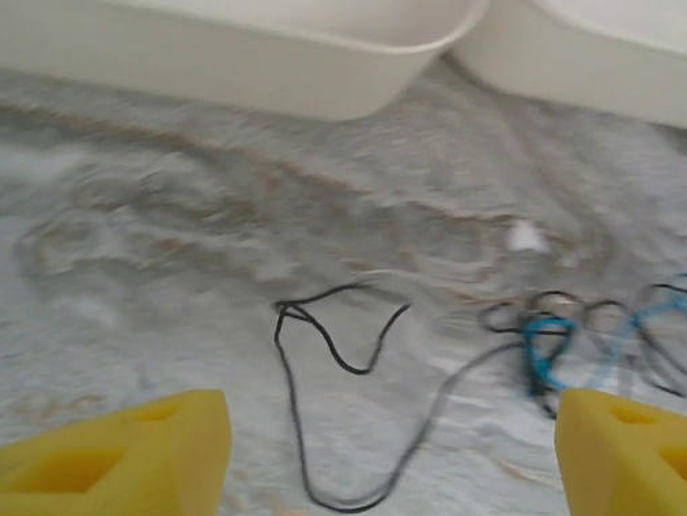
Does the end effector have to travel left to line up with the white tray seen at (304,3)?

Yes.

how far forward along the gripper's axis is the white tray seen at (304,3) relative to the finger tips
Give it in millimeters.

219

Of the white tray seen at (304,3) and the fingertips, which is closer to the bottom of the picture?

The fingertips.

